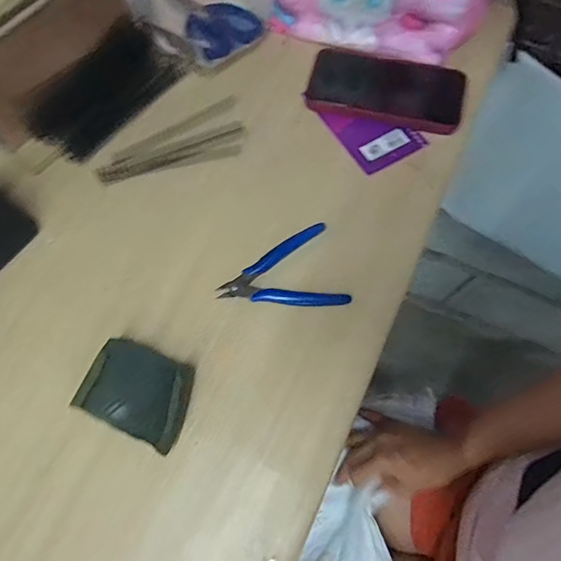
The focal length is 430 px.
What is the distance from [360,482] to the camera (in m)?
0.470

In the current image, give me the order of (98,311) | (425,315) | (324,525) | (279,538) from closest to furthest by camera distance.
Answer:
1. (279,538)
2. (98,311)
3. (324,525)
4. (425,315)

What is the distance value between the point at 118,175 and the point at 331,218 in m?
0.229

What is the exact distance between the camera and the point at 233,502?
0.344 meters

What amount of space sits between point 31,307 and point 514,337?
124.9 centimetres

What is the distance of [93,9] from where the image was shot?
439mm

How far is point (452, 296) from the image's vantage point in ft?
3.884

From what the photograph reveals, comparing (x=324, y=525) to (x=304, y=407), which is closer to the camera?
(x=304, y=407)

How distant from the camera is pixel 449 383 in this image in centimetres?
130.6

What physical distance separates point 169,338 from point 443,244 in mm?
798

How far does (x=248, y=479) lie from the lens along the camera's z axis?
0.351m

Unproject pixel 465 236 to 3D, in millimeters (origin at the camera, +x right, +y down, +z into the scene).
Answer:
(396, -90, 973)

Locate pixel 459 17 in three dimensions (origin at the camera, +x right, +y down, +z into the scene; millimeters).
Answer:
(178, -263, 469)

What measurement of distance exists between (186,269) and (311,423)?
18.9 centimetres

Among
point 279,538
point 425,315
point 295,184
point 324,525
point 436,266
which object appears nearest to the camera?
point 279,538

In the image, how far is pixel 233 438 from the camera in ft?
1.193

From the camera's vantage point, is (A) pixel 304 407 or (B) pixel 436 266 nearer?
(A) pixel 304 407

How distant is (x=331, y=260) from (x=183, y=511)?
26.6 centimetres

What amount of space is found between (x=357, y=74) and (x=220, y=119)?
7.85 inches

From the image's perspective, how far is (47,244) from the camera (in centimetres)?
41.7

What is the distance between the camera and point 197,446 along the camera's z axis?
14.17 inches

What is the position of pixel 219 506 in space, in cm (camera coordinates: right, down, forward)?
(-5.2, 19.2, 34.3)
